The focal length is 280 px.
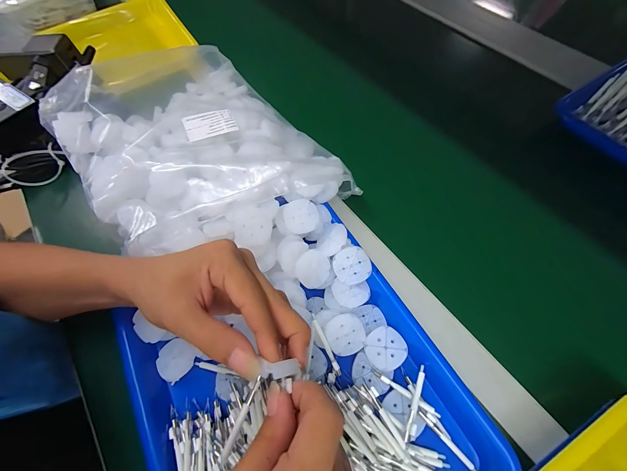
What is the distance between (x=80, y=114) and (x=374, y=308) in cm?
43.5

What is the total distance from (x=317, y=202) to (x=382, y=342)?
0.16 m

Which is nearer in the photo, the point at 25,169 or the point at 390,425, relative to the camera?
the point at 390,425

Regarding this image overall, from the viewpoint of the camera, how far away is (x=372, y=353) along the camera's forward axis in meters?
0.26

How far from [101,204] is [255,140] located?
0.19 m

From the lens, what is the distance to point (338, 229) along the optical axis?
29.3 cm

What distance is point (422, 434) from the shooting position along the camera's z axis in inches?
9.26

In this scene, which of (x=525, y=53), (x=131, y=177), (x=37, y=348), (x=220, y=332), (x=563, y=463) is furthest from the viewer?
(x=525, y=53)

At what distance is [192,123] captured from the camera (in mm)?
348

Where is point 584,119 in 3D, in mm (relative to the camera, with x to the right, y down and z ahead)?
(352, -151, 368)

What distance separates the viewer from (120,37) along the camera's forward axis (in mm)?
600

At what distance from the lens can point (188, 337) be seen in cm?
18.0

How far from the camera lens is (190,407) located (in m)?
0.26

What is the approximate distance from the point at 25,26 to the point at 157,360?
72.6 centimetres

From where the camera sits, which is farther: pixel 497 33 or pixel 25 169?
pixel 497 33

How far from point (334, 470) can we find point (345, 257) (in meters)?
0.17

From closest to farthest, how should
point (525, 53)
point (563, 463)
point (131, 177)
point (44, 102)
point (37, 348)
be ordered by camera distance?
point (563, 463) < point (37, 348) < point (131, 177) < point (44, 102) < point (525, 53)

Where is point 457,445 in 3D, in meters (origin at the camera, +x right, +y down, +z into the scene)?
(0.117, 0.170, 0.230)

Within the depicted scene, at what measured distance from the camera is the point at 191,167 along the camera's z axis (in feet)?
0.97

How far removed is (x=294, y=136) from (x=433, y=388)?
0.31 metres

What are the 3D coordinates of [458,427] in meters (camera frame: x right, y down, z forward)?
(0.122, 0.161, 0.238)

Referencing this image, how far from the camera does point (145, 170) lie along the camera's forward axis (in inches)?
12.14

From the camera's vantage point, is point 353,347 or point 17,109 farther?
point 17,109
